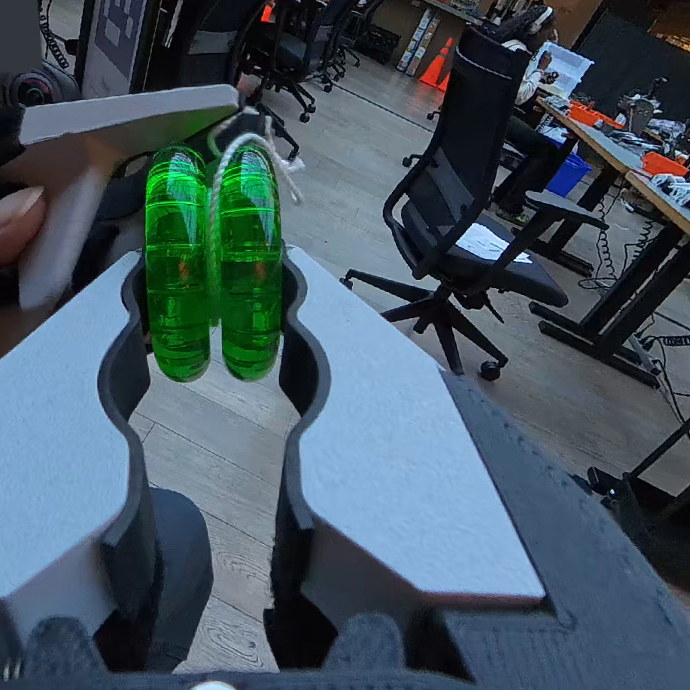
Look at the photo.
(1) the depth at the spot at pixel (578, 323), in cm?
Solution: That's 338.6 cm.
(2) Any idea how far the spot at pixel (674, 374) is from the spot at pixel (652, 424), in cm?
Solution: About 76.4 cm.
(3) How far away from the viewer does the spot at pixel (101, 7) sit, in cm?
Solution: That's 65.1 cm.
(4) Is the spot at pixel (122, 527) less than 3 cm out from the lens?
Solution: no
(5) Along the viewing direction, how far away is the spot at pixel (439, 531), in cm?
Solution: It's 7.5 cm away.
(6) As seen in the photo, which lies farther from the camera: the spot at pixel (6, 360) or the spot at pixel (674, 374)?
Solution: That would be the spot at pixel (674, 374).
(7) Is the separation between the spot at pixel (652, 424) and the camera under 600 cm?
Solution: yes
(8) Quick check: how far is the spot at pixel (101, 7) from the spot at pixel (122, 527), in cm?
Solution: Somewhere around 76.7 cm.
